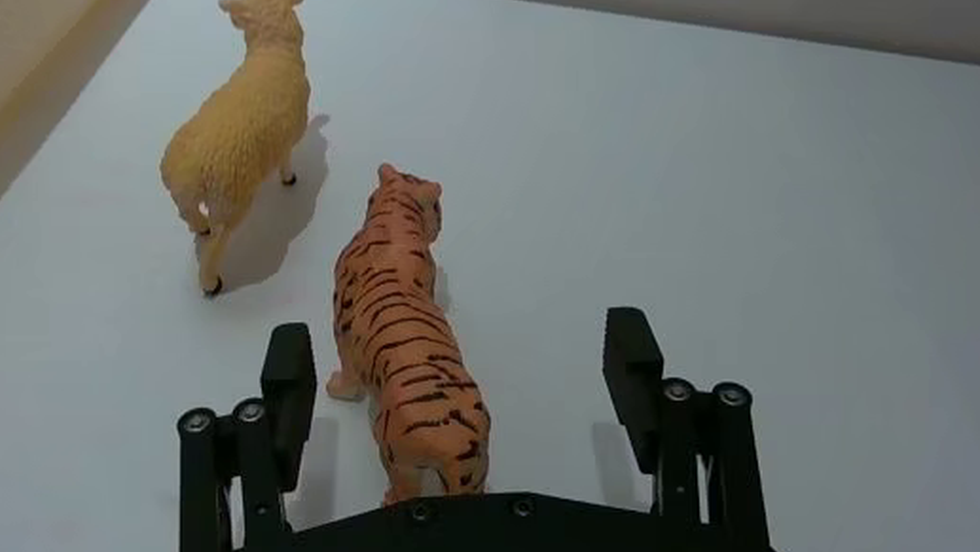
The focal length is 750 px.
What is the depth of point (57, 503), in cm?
18.3
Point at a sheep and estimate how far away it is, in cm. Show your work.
Position in the image: (245, 126)
Opposite edges: (191, 116), (290, 154)
Span in the image = sqrt((290 - 191)^2 + (154 - 116)^2) = 106 px
True span ≈ 3.2 cm
Distance from the camera = focal length * true span / span in the image = 750 * 3.2 / 106 = 22.6 cm
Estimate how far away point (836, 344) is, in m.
0.25
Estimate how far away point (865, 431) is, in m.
0.23
